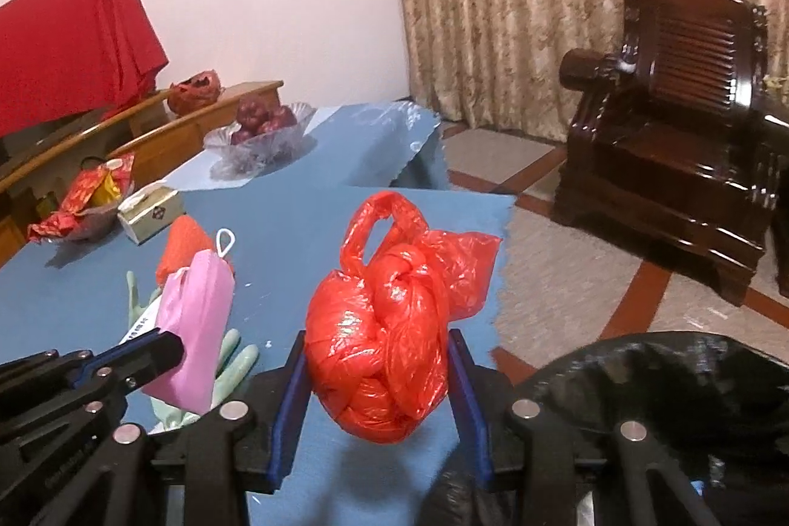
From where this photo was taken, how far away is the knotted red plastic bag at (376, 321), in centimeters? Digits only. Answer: 10.8
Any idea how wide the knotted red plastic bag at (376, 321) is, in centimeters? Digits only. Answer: 4.5
